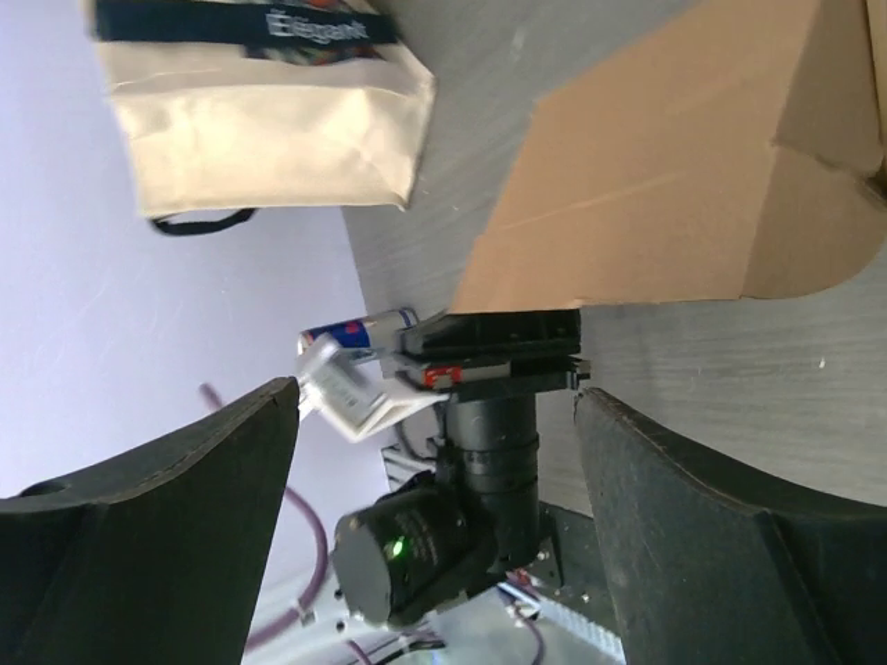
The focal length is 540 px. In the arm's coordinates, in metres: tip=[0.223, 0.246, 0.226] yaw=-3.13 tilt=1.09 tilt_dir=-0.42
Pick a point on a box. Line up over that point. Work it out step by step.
Box: at (697, 169)
Where the gripper would land: (851, 263)
Error right in the image ≈ -0.010 m
Error up in the image ≈ 0.049 m
Image right, in the arm's axes = (cos(yaw), sin(yaw)) = (cos(-3.13), sin(-3.13)) = (-1.000, -0.012)
Image up, in the arm's axes = (-sin(yaw), cos(yaw)) = (0.012, -1.000)
Move = error right × image right + error up × image up = -0.010 × (-1.000, -0.012) + 0.049 × (0.012, -1.000) = (0.011, -0.049) m
New position = tip + move = (0.223, 0.246) + (0.011, -0.049) = (0.234, 0.197) m
Length of the move = √(0.011² + (-0.049)²) = 0.050 m
Already lined up (within 0.02 m)? 0.050 ≥ 0.02, so no
